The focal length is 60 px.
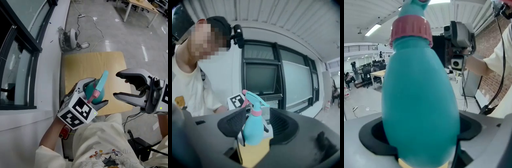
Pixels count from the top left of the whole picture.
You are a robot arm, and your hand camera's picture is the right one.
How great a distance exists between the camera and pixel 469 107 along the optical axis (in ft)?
5.35

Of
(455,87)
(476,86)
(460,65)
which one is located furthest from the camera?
(455,87)

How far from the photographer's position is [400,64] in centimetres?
5.7

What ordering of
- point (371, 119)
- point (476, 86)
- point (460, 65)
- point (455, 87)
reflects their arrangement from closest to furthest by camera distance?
1. point (371, 119)
2. point (460, 65)
3. point (476, 86)
4. point (455, 87)

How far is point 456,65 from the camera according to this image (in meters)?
0.18

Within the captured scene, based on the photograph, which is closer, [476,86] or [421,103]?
[421,103]

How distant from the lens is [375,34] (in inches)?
76.02

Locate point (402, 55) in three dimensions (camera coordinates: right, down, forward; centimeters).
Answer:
(-2.8, -3.2, 5.9)

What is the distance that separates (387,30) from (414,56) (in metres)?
3.81

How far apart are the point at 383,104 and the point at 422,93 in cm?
5.0

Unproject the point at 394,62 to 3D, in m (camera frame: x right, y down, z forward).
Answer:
(-0.037, -0.024, 0.059)

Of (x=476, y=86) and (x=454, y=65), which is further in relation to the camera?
(x=476, y=86)

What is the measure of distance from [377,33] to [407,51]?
4.05 m

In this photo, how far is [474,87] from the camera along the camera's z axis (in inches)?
75.69

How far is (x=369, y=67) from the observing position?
216.2 centimetres

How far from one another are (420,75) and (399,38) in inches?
2.42

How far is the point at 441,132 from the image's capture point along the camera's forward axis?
53 mm

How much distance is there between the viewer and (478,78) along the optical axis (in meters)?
1.78

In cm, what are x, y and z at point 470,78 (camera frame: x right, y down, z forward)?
(142.0, -17.3, 182.1)

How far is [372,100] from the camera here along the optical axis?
1.58 m

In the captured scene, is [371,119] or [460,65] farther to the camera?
[460,65]

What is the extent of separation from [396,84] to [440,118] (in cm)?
5.4

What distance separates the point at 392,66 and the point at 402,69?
1.4 centimetres
